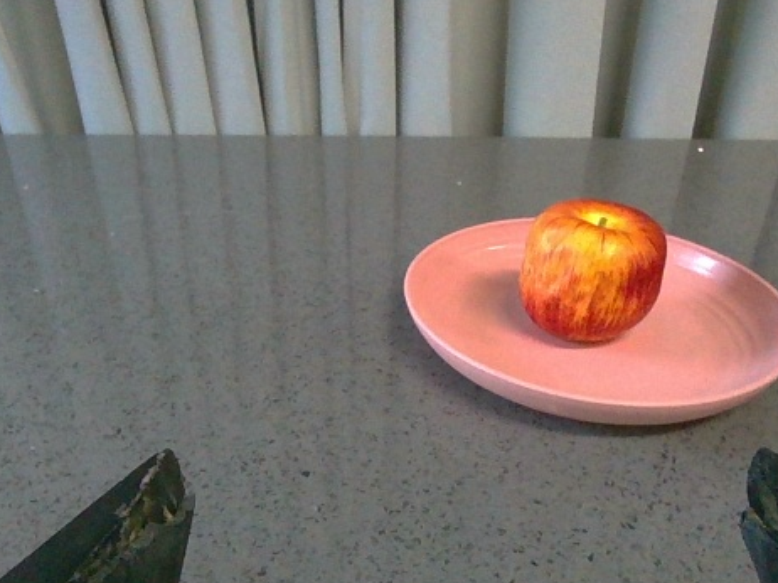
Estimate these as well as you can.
gripper advance to level with the apple:
198 mm.
gripper advance to level with the plate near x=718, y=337:
217 mm.
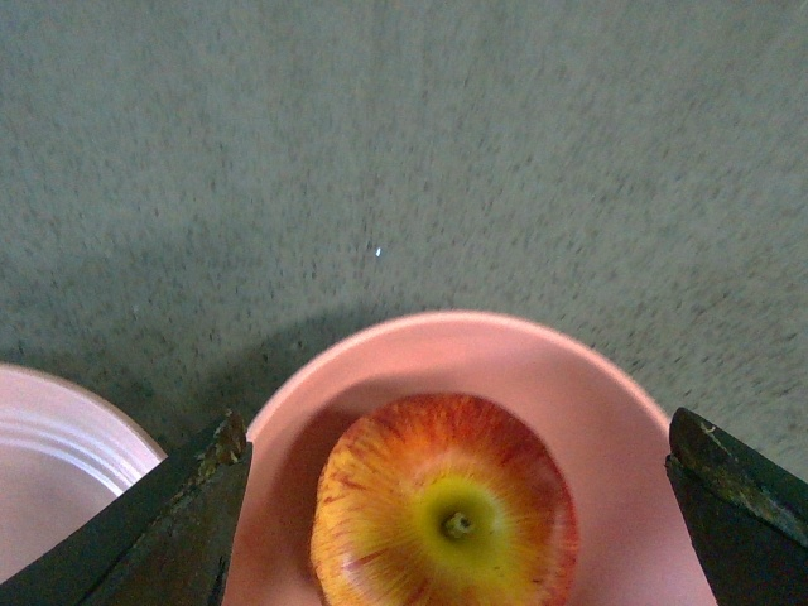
gripper advance to level with the bowl near x=341, y=381:
35 mm.
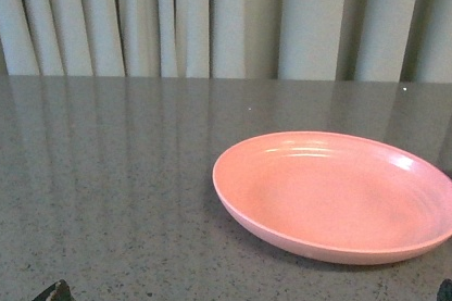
gripper advance to level with the plate near x=330, y=197:
239 mm.
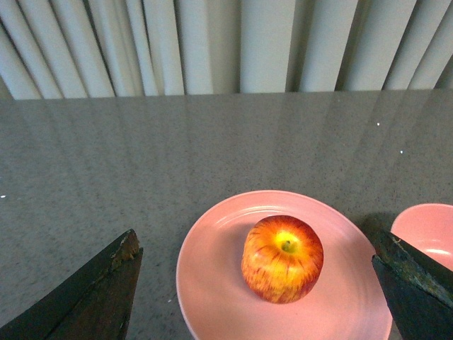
gripper advance to level with the plate near x=345, y=307:
83 mm.
